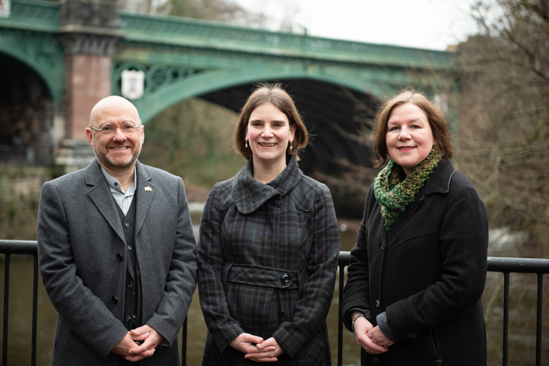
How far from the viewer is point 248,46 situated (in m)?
14.7

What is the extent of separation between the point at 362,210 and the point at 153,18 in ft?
33.0

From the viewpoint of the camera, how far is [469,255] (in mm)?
1945

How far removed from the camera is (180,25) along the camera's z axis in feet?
45.3

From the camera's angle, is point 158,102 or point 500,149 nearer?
point 500,149

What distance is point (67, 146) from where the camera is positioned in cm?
1268

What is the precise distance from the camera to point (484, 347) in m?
2.08

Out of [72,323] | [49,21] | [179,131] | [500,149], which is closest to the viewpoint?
[72,323]

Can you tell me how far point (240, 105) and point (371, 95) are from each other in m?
6.32

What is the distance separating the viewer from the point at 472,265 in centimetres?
194

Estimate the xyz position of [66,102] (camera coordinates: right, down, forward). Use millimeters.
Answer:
(-5064, -1953, 12992)

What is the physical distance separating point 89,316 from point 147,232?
41 cm

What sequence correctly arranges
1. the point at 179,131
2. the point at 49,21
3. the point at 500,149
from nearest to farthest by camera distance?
the point at 500,149 < the point at 49,21 < the point at 179,131

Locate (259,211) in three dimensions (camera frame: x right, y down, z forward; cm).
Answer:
(-6, 12, 236)

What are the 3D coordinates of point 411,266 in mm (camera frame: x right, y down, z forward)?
(531, 324, 2074)

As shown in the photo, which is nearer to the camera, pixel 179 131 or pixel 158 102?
pixel 158 102

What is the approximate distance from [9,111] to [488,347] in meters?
13.0

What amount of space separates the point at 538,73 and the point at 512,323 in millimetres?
4454

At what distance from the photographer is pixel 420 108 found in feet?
7.03

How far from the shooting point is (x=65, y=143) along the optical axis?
1277 cm

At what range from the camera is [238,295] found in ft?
7.45

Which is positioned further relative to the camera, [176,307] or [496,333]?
[496,333]

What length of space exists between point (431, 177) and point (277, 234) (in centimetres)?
68
